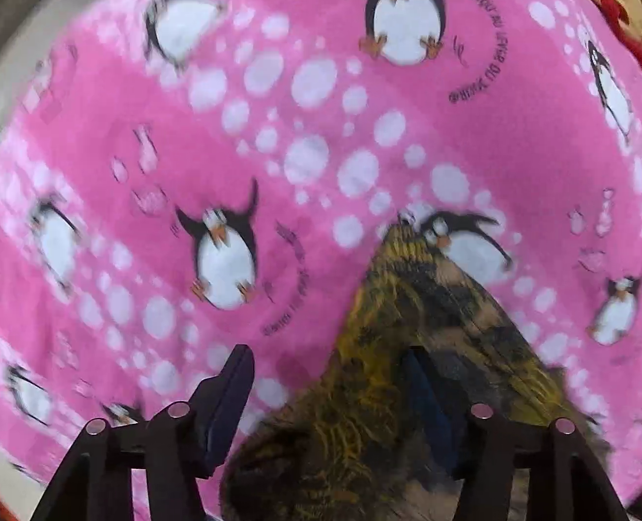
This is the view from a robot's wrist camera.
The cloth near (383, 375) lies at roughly 0.132 meters from the camera.
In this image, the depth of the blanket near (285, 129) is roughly 0.124 meters.
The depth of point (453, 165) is 0.117 meters.
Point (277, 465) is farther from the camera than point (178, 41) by 0.025 meters.
